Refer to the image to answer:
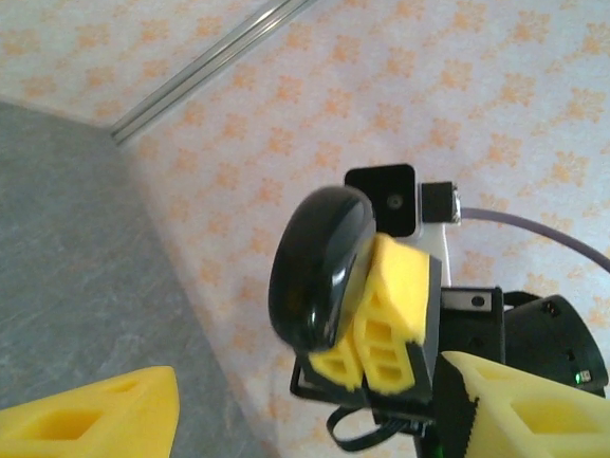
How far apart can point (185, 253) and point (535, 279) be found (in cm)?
61.7

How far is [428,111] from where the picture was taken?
67.7 cm

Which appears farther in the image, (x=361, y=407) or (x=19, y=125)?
(x=19, y=125)

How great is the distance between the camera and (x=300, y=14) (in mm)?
732

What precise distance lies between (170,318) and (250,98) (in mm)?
417

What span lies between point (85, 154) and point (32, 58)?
0.562ft

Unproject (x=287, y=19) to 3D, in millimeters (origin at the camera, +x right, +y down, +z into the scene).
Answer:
(-32, -374, 733)

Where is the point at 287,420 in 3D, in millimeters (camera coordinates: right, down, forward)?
(-33, 353, 769)

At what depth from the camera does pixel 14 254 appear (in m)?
0.496

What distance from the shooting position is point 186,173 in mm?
813

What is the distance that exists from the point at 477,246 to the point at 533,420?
2.106ft

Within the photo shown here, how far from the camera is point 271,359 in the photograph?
0.774 m

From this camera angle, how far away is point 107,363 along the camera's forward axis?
53.7 centimetres

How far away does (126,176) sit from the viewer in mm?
779

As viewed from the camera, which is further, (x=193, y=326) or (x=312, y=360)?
(x=193, y=326)

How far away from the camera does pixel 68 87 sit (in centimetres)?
66.6

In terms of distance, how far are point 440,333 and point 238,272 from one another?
62.2 cm

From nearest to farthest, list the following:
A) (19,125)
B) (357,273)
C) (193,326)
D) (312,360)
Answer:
(357,273)
(312,360)
(19,125)
(193,326)

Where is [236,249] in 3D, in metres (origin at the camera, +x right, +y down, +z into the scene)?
(-0.130, 0.038, 0.788)

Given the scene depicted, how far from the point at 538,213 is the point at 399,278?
1.954 feet

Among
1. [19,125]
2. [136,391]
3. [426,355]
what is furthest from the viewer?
[19,125]

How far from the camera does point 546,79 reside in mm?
625

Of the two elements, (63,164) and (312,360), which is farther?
(63,164)
